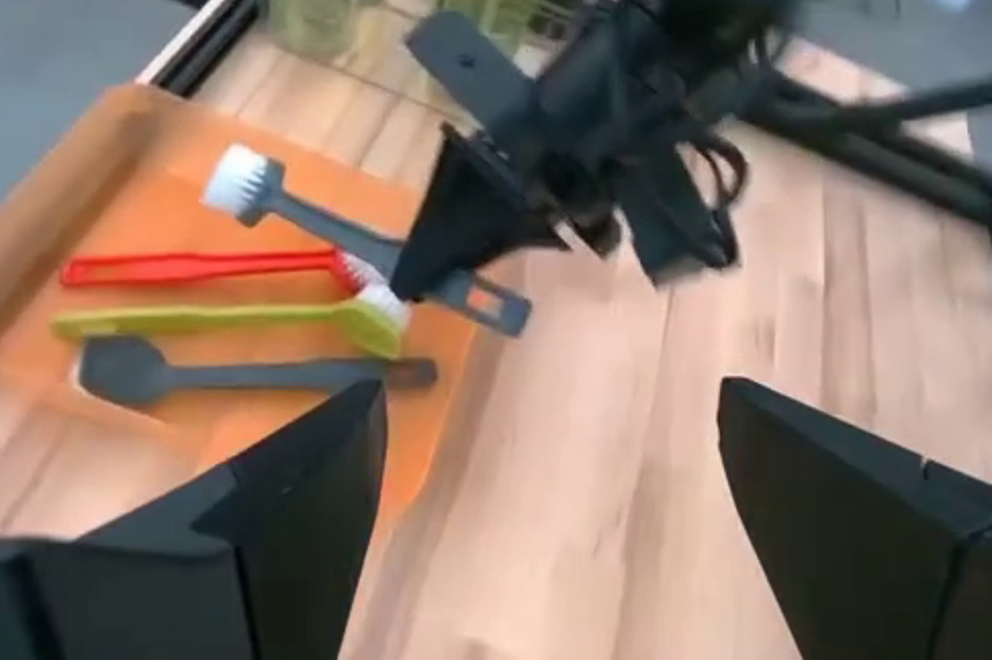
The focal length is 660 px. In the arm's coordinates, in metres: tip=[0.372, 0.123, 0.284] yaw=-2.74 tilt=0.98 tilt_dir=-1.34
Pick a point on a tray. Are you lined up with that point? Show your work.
Tray: at (23, 260)
Where the gripper would land if lowered straight down: (375, 648)
Gap right in the picture ≈ -0.219 m
Gap up in the picture ≈ 0.178 m
Picture right, in the arm's axes = (cos(yaw), sin(yaw)) = (cos(-2.74), sin(-2.74)) = (-0.920, -0.391)
Picture up, in the arm's axes = (-sin(yaw), cos(yaw)) = (0.391, -0.920)
Move = gap right × picture right + gap up × picture up = -0.219 × (-0.920, -0.391) + 0.178 × (0.391, -0.920) = (0.271, -0.078) m
Goal = tip + move = (0.372, 0.123) + (0.271, -0.078) = (0.643, 0.045) m
Length of the move = √(0.271² + (-0.078)²) = 0.282 m
Lined up (within 0.02 m)? 0.282 ≥ 0.02, so no
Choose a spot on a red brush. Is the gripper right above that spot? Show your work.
Red brush: at (197, 266)
Where the gripper would land if lowered straight down: (375, 648)
Gap right in the picture ≈ -0.134 m
Gap up in the picture ≈ 0.197 m
Picture right, in the arm's axes = (cos(yaw), sin(yaw)) = (cos(-2.74), sin(-2.74)) = (-0.920, -0.391)
Picture up, in the arm's axes = (-sin(yaw), cos(yaw)) = (0.391, -0.920)
Move = gap right × picture right + gap up × picture up = -0.134 × (-0.920, -0.391) + 0.197 × (0.391, -0.920) = (0.200, -0.129) m
Goal = tip + move = (0.372, 0.123) + (0.200, -0.129) = (0.572, -0.006) m
Length of the move = √(0.200² + (-0.129)²) = 0.238 m
Lined up (within 0.02 m)? 0.238 ≥ 0.02, so no
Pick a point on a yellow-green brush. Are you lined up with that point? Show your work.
Yellow-green brush: at (226, 317)
Where the gripper would land if lowered straight down: (375, 648)
Gap right in the picture ≈ -0.110 m
Gap up in the picture ≈ 0.166 m
Picture right, in the arm's axes = (cos(yaw), sin(yaw)) = (cos(-2.74), sin(-2.74)) = (-0.920, -0.391)
Picture up, in the arm's axes = (-sin(yaw), cos(yaw)) = (0.391, -0.920)
Move = gap right × picture right + gap up × picture up = -0.110 × (-0.920, -0.391) + 0.166 × (0.391, -0.920) = (0.166, -0.110) m
Goal = tip + move = (0.372, 0.123) + (0.166, -0.110) = (0.538, 0.013) m
Length of the move = √(0.166² + (-0.110)²) = 0.199 m
Lined up (within 0.02 m)? 0.199 ≥ 0.02, so no
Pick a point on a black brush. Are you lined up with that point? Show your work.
Black brush: at (226, 374)
Where the gripper would land if lowered straight down: (375, 648)
Gap right in the picture ≈ -0.103 m
Gap up in the picture ≈ 0.132 m
Picture right, in the arm's axes = (cos(yaw), sin(yaw)) = (cos(-2.74), sin(-2.74)) = (-0.920, -0.391)
Picture up, in the arm's axes = (-sin(yaw), cos(yaw)) = (0.391, -0.920)
Move = gap right × picture right + gap up × picture up = -0.103 × (-0.920, -0.391) + 0.132 × (0.391, -0.920) = (0.146, -0.081) m
Goal = tip + move = (0.372, 0.123) + (0.146, -0.081) = (0.518, 0.042) m
Length of the move = √(0.146² + (-0.081)²) = 0.167 m
Lined up (within 0.02 m)? 0.167 ≥ 0.02, so no
